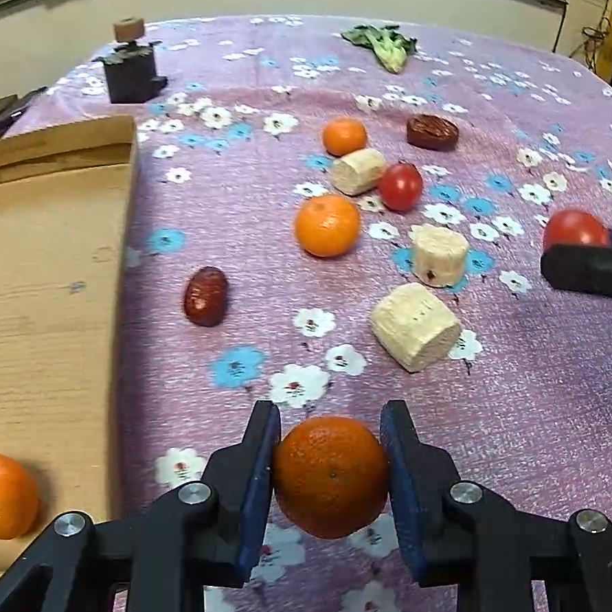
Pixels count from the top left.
Operator: Starting above the wrinkled red date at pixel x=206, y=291, does the gripper need to move right in the image to reach the orange at pixel x=328, y=465?
[a] yes [b] no
Robot: [a]
Operator: To have a horizontal scan of the image reach the orange at pixel x=328, y=465 only after the wrinkled red date, should it begin at the left or right edge?
[a] right [b] left
Robot: [b]
Operator: If a sonar at the camera pinged, whose echo would come back last, the wrinkled red date or the orange at pixel x=328, y=465?
[a] the orange [b] the wrinkled red date
Robot: [b]
